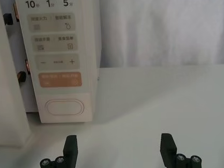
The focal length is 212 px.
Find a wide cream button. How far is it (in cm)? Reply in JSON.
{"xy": [65, 108], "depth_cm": 31.0}
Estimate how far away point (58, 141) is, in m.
0.306
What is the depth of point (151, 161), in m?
0.270
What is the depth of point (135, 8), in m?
0.550
